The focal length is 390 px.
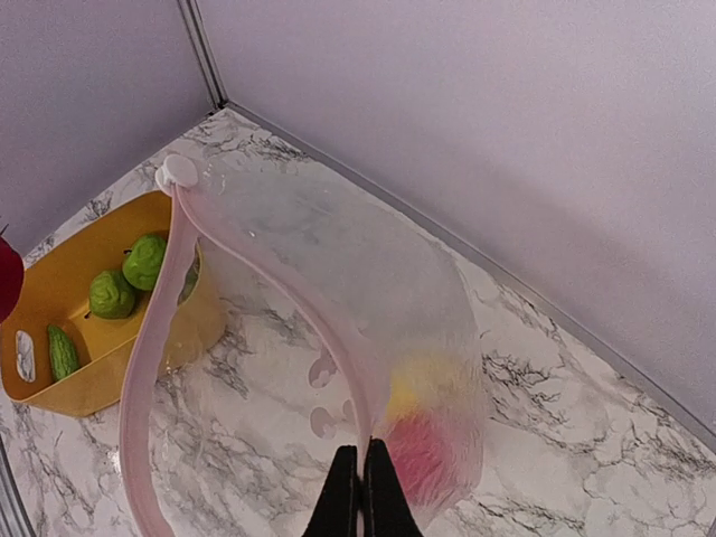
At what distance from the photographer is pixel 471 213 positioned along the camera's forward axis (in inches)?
18.66

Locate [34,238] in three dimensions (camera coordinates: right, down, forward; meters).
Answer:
(-0.688, -0.058, 0.647)

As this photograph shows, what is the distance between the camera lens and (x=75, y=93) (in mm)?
573

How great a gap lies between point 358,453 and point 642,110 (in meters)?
0.317

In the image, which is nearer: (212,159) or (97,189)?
(212,159)

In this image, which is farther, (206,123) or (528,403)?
(206,123)

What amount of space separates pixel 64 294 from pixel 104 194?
27.5cm

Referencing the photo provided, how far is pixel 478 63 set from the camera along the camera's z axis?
324 millimetres

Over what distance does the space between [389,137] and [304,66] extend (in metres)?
0.181

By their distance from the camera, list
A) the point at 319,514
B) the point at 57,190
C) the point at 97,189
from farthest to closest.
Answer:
the point at 97,189 > the point at 57,190 > the point at 319,514

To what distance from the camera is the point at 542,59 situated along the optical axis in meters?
0.270

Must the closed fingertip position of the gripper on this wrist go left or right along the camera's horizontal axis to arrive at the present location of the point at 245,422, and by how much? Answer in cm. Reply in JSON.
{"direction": "left", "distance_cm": 11.4}

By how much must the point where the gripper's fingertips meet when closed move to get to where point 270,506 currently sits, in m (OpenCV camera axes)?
(-0.083, 0.198, 0.248)

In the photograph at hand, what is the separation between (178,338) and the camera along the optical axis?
0.418 m

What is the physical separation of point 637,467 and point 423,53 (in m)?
0.520

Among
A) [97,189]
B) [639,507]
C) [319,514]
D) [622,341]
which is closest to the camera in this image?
[319,514]

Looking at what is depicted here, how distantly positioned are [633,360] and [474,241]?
26.8 centimetres

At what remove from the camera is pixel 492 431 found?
36.5cm

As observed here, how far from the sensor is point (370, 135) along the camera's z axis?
533mm

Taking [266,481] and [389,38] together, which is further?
[389,38]

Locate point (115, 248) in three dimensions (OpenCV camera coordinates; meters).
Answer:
(-0.329, -0.023, 0.477)

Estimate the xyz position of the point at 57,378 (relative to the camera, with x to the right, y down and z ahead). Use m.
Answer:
(-0.383, 0.149, 0.392)

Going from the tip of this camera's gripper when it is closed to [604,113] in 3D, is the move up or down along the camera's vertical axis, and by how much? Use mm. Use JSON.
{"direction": "up", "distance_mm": 178}

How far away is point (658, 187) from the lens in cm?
25.2

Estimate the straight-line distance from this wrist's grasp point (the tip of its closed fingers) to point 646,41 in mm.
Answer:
317

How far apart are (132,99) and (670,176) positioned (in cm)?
89.5

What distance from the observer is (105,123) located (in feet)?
2.165
